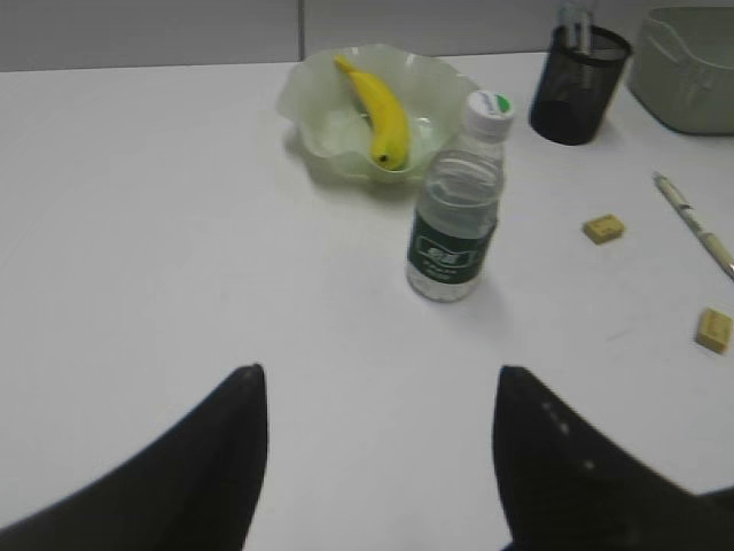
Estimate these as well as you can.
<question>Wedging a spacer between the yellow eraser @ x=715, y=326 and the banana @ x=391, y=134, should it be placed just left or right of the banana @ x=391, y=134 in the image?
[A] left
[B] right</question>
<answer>[B] right</answer>
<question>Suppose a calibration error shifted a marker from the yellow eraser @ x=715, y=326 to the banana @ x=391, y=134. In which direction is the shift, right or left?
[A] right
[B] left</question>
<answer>[B] left</answer>
